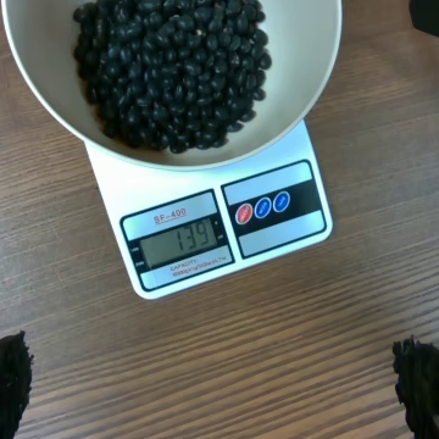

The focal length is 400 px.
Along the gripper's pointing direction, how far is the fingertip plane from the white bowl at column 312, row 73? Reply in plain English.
Something like 0.158 metres.
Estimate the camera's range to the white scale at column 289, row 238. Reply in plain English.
Roughly 0.291 metres.
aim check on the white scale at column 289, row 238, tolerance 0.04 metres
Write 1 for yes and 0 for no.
0
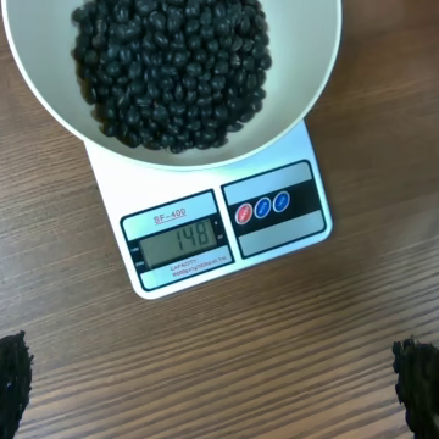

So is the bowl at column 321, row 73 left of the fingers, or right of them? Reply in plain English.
From what I can see, right.
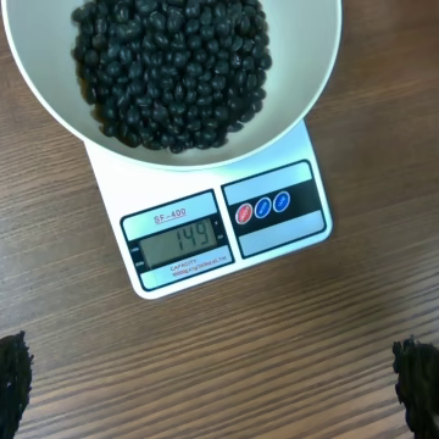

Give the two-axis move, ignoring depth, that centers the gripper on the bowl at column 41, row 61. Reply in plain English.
It needs 0.095 metres left and 0.056 metres up.
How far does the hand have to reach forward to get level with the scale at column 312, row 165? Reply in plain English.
0.207 metres or so.
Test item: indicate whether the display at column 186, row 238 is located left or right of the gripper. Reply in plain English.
Pretty sure it's left.
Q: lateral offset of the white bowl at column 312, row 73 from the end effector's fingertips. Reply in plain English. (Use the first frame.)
Looks like 0.049 metres right.
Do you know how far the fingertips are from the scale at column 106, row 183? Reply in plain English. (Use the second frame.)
Looks like 0.199 metres.
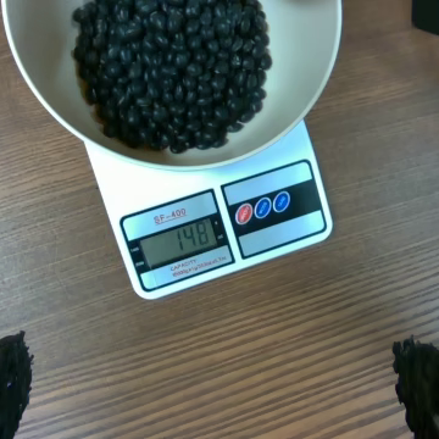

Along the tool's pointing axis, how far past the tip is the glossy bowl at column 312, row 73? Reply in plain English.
Something like 0.159 metres.
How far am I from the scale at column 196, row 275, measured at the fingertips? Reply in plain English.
Something like 0.188 metres.
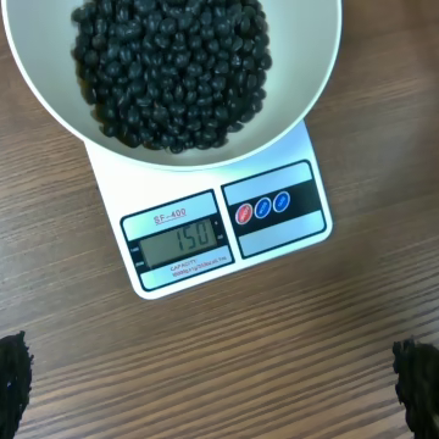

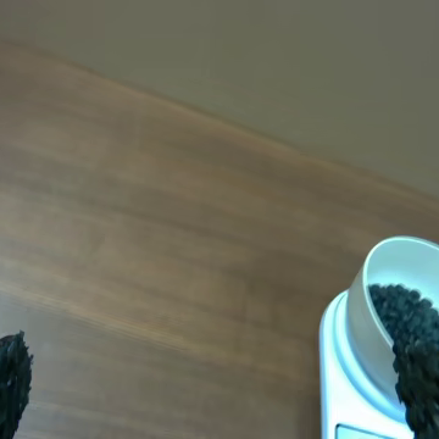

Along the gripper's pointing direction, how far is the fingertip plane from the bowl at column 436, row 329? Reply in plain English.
Looks like 0.233 metres.
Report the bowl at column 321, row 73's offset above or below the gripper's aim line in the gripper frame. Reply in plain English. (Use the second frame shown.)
Estimate: 0.050 metres up.
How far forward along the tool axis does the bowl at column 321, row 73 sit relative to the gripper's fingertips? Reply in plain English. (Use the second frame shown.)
0.147 metres from the fingertips.
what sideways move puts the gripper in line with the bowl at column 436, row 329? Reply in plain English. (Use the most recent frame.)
Probably 0.213 metres right.
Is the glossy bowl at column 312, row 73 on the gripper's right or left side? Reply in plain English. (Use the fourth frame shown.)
The answer is right.
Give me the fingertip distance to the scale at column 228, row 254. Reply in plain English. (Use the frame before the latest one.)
Around 0.190 metres, I'd say.
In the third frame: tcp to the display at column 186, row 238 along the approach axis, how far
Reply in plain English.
Close to 0.174 metres.
